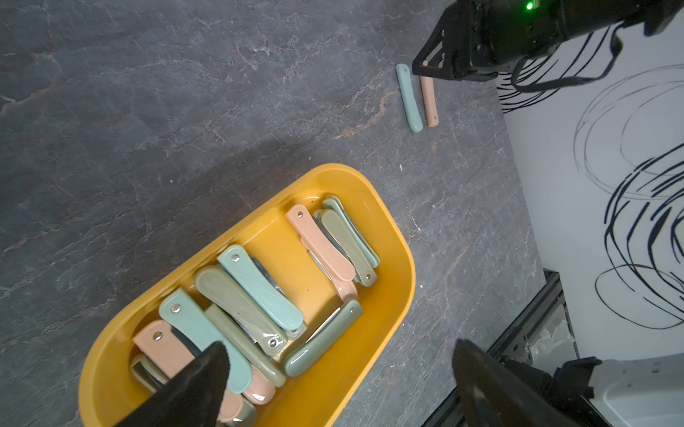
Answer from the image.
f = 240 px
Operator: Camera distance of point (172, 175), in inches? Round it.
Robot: 8 inches.
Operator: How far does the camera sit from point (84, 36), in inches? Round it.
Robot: 8 inches.
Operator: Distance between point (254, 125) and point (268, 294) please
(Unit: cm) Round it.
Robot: 16 centimetres.
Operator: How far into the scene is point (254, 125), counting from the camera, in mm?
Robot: 251 millimetres.
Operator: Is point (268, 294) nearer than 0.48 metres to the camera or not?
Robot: Yes.
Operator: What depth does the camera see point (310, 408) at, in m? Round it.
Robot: 0.21 metres.
